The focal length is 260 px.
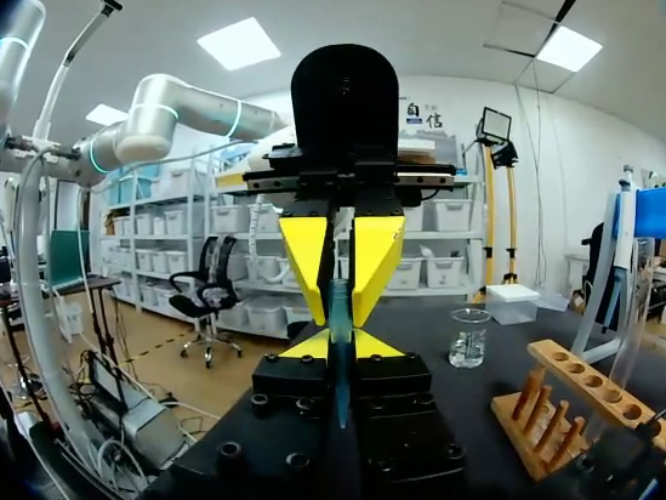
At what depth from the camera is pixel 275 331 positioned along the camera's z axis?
2027 millimetres

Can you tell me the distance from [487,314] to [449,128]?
235.7 cm

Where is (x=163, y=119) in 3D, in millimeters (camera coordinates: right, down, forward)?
(-344, -254, 379)

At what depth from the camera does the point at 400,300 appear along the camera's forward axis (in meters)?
2.055

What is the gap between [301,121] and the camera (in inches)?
5.87

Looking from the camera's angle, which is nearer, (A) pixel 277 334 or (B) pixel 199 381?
(B) pixel 199 381

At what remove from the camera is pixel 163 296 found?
94.63 inches

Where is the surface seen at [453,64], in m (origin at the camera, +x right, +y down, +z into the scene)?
(1.177, -1.826, 1.839)

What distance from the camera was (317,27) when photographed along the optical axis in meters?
1.507

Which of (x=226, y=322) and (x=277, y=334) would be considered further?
(x=226, y=322)

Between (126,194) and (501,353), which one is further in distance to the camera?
(126,194)

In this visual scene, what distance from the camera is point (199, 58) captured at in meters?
1.710

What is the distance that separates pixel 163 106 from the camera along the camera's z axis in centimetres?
37.0

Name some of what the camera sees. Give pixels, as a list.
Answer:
- glass beaker [471,337]

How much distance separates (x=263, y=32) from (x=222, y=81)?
99.6cm

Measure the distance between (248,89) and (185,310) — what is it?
8.025 feet

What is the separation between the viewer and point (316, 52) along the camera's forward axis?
0.387 ft

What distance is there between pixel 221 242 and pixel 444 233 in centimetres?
169.3
